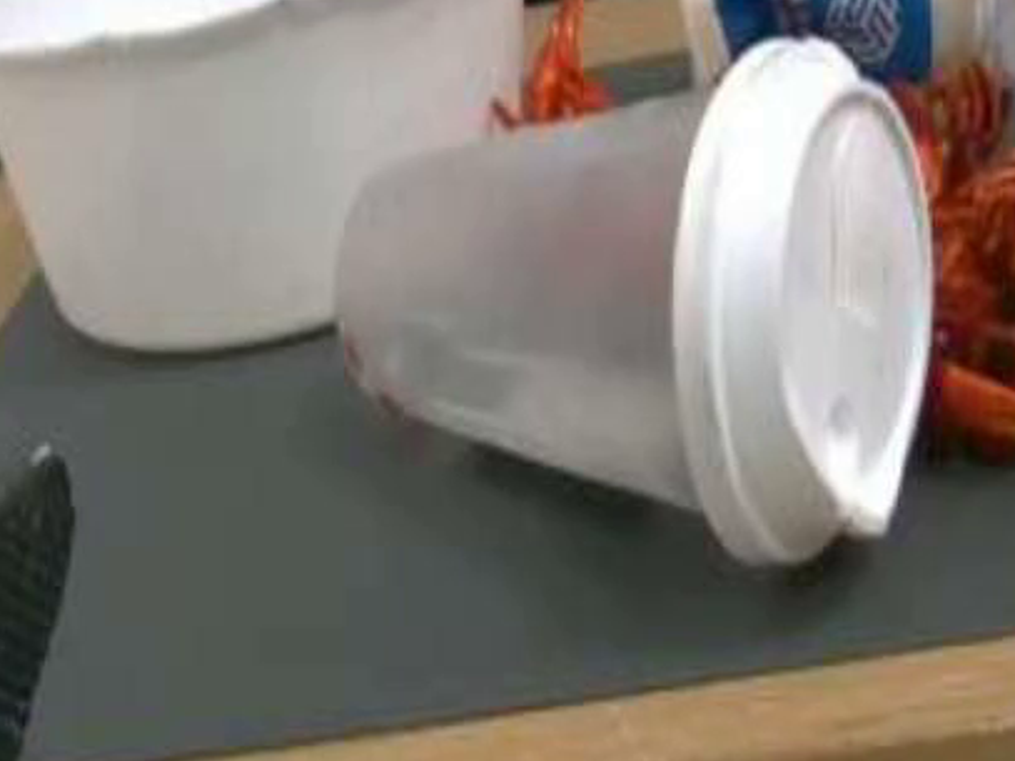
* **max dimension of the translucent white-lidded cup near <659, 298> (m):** 0.132
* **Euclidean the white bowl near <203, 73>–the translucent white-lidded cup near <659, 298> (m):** 0.179
